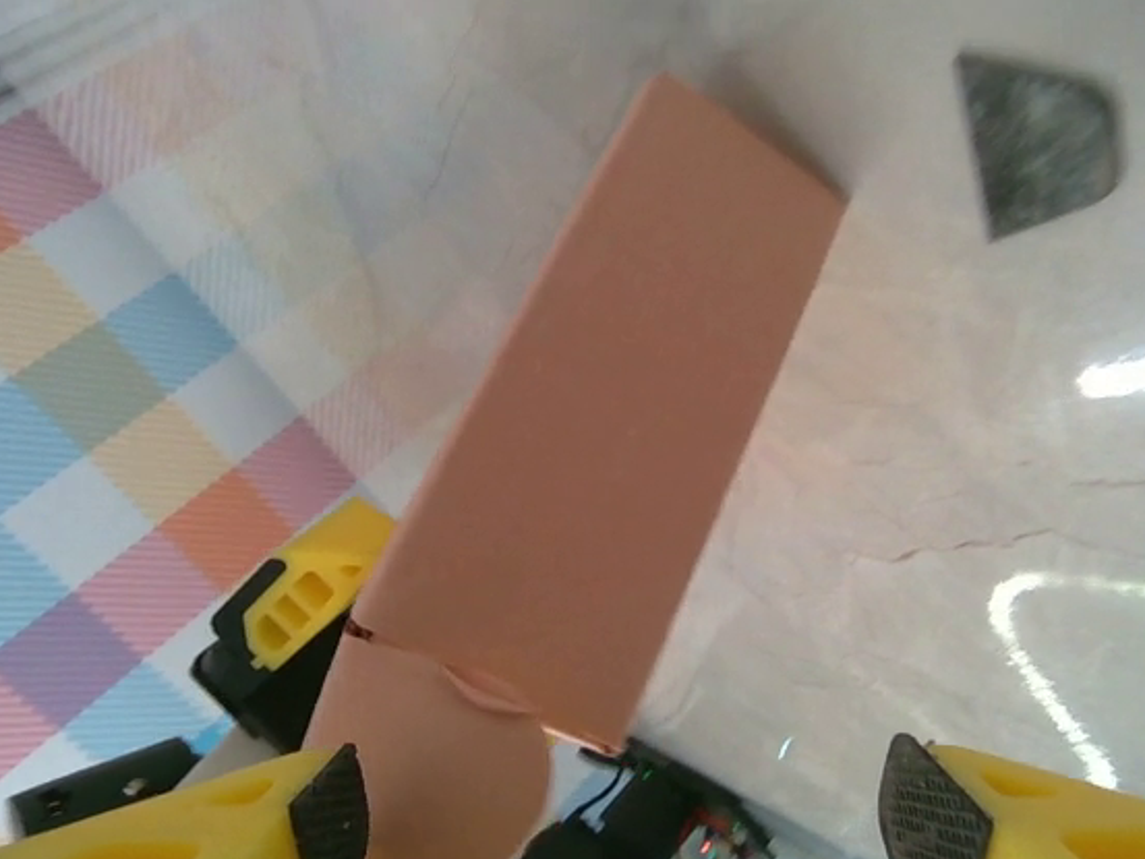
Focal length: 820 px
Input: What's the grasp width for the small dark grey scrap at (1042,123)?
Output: 1.8 cm.
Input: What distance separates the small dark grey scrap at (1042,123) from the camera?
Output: 11.0 cm.
